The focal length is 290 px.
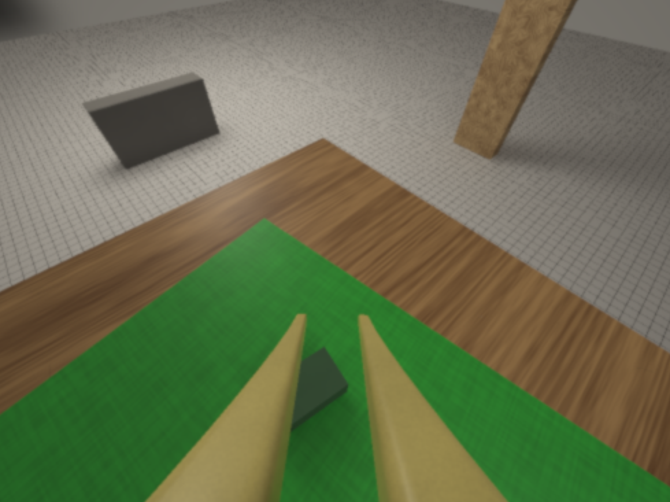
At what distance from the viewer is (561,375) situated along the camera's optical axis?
19.3cm

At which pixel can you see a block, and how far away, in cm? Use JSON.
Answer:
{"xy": [317, 386], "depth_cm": 16.8}

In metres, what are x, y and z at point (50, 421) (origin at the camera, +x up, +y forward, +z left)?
(-0.102, 0.169, 0.170)

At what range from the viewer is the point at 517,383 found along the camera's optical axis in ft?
0.620

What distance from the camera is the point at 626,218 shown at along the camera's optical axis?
133.9cm

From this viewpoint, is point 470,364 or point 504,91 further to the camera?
point 504,91

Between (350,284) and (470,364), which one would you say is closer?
(470,364)

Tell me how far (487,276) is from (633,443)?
0.408 ft

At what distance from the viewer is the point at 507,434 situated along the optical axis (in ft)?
0.561

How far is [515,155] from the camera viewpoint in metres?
1.637

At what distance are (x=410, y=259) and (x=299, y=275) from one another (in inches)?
3.76

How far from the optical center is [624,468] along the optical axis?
0.532ft

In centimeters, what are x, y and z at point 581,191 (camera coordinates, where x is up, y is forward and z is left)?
(29.5, 145.4, -122.2)

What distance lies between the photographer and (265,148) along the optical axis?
1.641 m

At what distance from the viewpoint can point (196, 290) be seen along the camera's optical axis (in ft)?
0.743

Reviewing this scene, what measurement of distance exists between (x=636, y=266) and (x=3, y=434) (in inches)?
67.65

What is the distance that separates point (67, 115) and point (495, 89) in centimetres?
253.1

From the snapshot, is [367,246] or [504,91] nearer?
[367,246]
